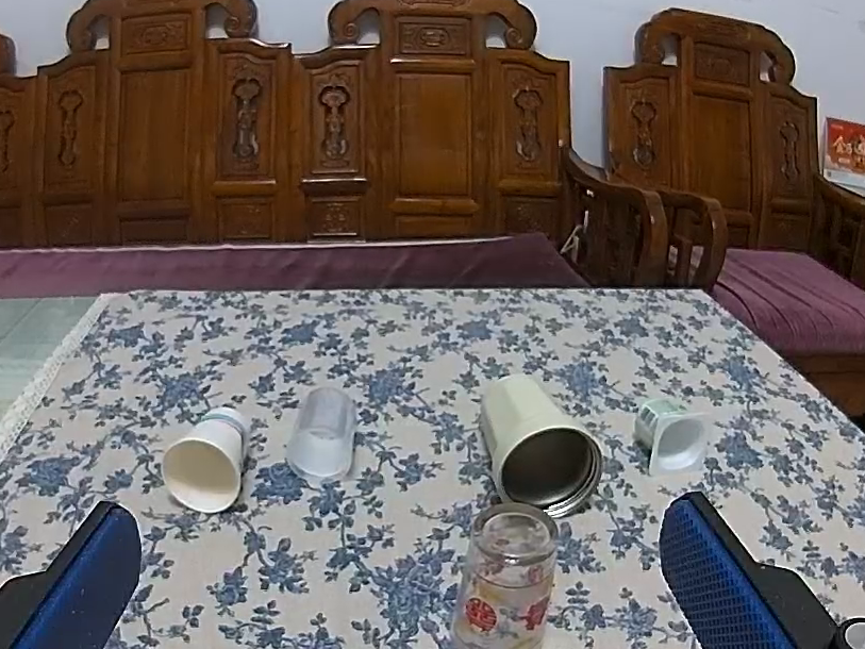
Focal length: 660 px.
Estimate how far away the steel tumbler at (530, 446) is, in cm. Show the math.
Physical size ≈ 8.3 cm
Endpoints: (494, 483), (564, 413)
Apparent size = √((564 − 494)² + (483 − 413)²) = 99 px
Distance from the camera = focal length × physical size ÷ apparent size = 660 × 8.3 ÷ 99 = 55.3 cm
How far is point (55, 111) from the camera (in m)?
1.510
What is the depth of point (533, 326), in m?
0.896
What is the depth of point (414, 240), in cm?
159.9
